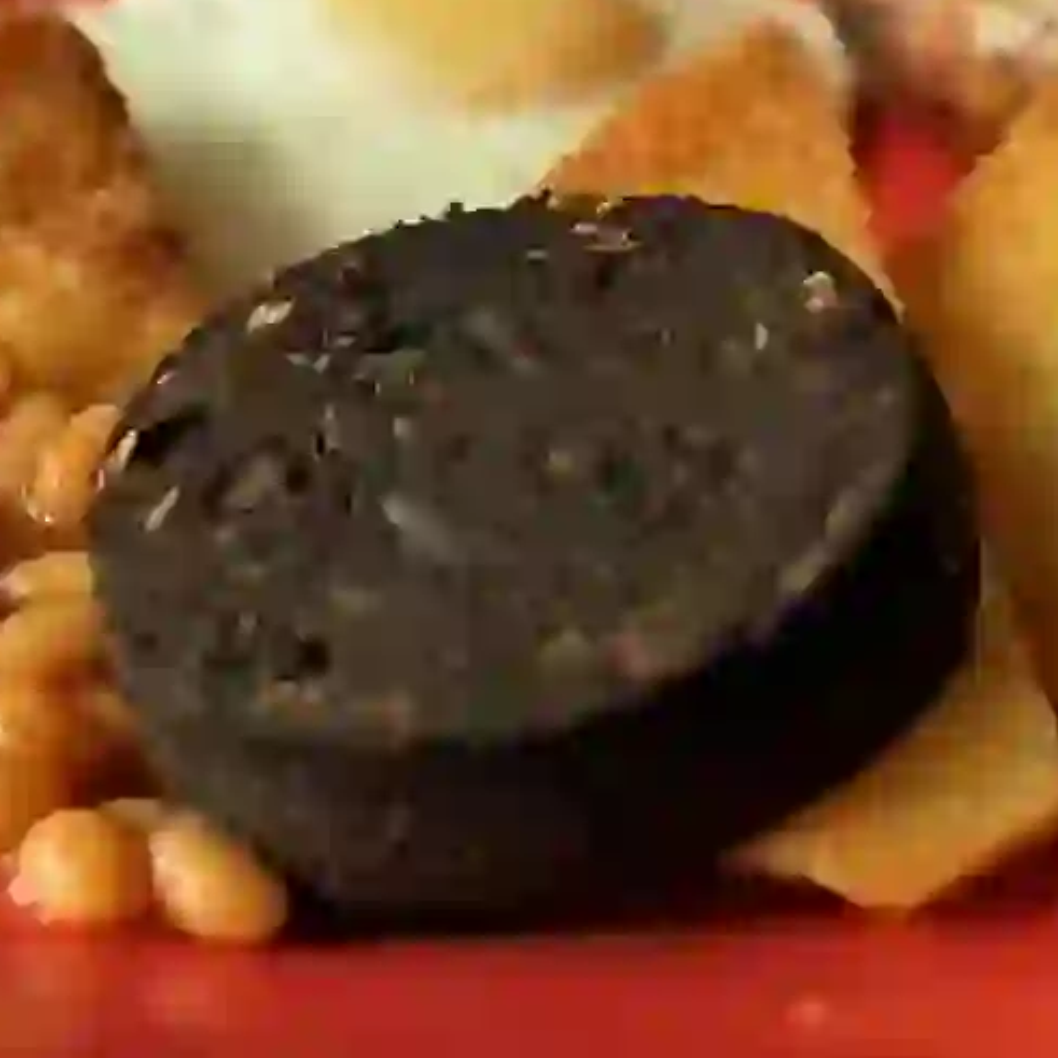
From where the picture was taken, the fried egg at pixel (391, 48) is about 57.0 centimetres away.
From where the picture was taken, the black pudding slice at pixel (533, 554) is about 44.2 centimetres away.
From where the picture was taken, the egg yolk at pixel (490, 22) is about 56.8 centimetres away.
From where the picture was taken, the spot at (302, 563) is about 44.7 centimetres away.
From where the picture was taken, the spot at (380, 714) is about 43.5 centimetres away.
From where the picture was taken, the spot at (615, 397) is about 45.6 centimetres away.
